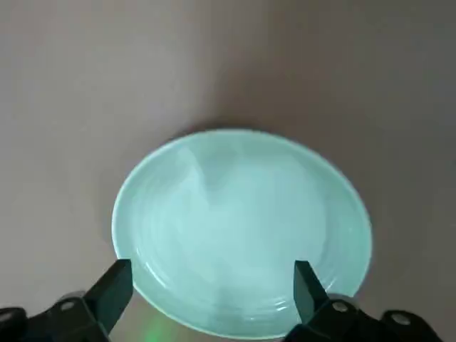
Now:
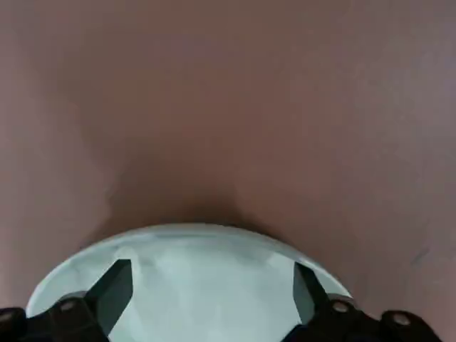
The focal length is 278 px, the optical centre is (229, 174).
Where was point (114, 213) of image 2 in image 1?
[212, 103]
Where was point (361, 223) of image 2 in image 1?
[417, 113]
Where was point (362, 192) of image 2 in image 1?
[418, 81]
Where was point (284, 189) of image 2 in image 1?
[351, 79]
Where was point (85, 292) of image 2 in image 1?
on the gripper
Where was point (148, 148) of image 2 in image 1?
[246, 42]
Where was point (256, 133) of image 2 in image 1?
[331, 26]
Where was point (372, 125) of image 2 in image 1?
[429, 13]
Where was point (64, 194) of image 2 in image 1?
[176, 86]
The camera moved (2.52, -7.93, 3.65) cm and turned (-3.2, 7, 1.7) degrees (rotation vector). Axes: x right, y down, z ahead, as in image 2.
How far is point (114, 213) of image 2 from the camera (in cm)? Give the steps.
Match in image 1: (212, 103)
Lens distortion: small
With the camera's turn undone = (212, 103) rotated by (3.2, -7, -1.7) degrees = (174, 86)
Shift in y = 86 - 213 = -127 px
Pixels from centre = 86 - 174 = -88 px
Depth = (focal length * move down - pixels from centre * move ahead) / shift = (278 * (-7.93) - (-88) * 3.65) / (-127) = (-2204.54 - (-321.2)) / (-127) = -1883.34 / (-127) = 14.8 cm
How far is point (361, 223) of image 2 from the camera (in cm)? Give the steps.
Match in image 1: (417, 113)
Lens distortion: small
With the camera's turn undone = (417, 113) rotated by (3.2, -7, -1.7) degrees = (371, 97)
Shift in y = 97 - 223 = -126 px
Pixels from centre = 97 - 174 = -77 px
Depth = (focal length * move down - pixels from centre * move ahead) / shift = (278 * (-7.93) - (-77) * 3.65) / (-126) = (-2204.54 - (-281.05)) / (-126) = -1923.49 / (-126) = 15.3 cm
